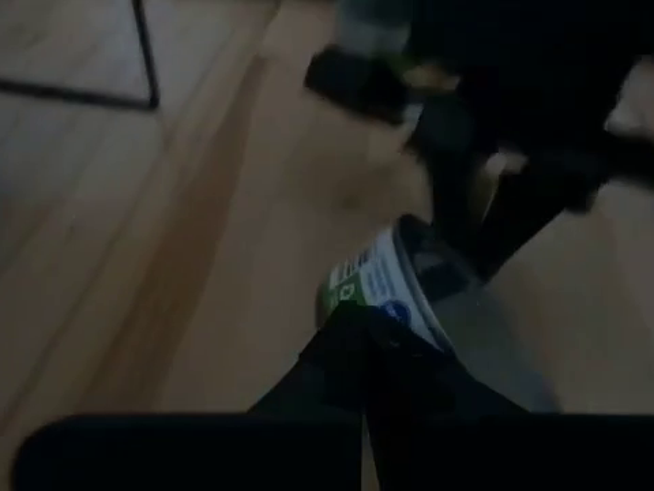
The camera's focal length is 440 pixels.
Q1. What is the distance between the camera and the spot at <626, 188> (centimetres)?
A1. 26.3cm.

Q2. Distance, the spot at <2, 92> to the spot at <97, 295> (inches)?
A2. 6.9in.

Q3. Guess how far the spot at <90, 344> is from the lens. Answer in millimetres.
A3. 172mm.

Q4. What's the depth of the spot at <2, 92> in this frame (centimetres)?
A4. 26.9cm.

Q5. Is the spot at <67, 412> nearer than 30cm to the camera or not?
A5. Yes.

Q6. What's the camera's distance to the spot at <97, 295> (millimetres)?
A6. 186mm.

